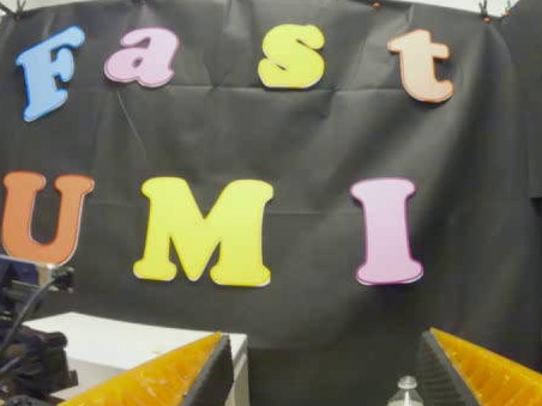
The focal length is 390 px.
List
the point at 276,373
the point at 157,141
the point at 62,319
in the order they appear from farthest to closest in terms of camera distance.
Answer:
1. the point at 157,141
2. the point at 276,373
3. the point at 62,319

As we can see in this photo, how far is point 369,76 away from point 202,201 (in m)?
0.621

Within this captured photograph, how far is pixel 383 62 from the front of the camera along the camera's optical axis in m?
1.035

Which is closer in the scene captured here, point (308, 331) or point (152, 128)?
point (308, 331)

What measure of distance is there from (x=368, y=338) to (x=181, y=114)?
83.1 centimetres

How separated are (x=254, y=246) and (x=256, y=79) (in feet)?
1.761

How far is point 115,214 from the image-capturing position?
0.966 m

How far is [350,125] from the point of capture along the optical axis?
39.08 inches

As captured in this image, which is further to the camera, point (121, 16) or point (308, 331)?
point (121, 16)

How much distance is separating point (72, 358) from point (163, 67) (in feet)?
2.999

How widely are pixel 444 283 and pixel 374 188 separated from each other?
0.327m

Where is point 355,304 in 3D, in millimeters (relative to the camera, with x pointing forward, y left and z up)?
(881, -199, -281)

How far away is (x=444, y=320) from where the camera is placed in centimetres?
84.7

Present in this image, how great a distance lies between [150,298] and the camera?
92.0 centimetres

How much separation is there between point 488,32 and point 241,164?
937mm

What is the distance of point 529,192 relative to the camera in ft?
2.781

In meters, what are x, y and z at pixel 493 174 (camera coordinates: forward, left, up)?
(0.894, -0.587, 0.082)

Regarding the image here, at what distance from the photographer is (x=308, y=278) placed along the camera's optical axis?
911 mm

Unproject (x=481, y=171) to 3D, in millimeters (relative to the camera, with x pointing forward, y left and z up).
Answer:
(908, -557, 90)

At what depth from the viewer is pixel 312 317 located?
88.4 cm

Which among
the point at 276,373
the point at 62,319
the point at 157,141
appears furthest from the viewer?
the point at 157,141

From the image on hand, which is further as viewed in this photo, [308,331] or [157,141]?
[157,141]

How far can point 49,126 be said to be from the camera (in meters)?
0.996
